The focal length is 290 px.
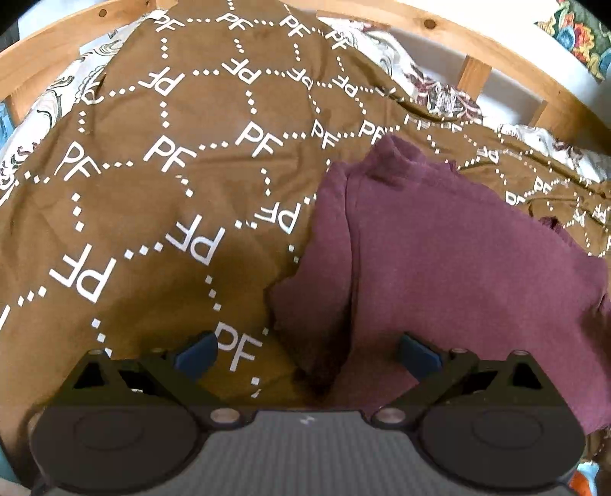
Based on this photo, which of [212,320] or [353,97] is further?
[353,97]

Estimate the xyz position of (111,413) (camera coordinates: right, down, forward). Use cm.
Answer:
(-4.8, 3.6, 5.0)

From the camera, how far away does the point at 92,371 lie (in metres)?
0.071

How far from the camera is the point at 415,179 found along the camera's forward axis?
243mm

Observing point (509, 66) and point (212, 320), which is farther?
point (509, 66)

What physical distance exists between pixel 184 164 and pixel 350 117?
19.1 cm

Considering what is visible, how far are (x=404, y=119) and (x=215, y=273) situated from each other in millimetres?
279

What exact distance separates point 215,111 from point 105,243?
13.4cm

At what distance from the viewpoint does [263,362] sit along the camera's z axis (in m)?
0.169

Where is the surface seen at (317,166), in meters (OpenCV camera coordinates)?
(0.008, -0.089, 0.246)

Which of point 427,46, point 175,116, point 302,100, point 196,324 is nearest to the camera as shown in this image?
point 196,324

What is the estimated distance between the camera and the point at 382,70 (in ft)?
0.974

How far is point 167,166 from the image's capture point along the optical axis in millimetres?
169

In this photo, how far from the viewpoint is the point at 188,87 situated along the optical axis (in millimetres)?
180

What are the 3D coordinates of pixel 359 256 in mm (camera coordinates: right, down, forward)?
(34, -5, 188)

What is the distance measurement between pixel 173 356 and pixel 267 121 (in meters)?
0.197

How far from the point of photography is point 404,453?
1.78 inches

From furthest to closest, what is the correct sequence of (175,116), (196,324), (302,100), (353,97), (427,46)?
1. (427,46)
2. (353,97)
3. (302,100)
4. (175,116)
5. (196,324)

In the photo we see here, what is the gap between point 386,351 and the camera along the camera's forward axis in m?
0.147

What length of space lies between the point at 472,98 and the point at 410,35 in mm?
156

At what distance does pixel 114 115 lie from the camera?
0.153 meters

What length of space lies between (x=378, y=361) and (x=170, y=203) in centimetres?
15.2
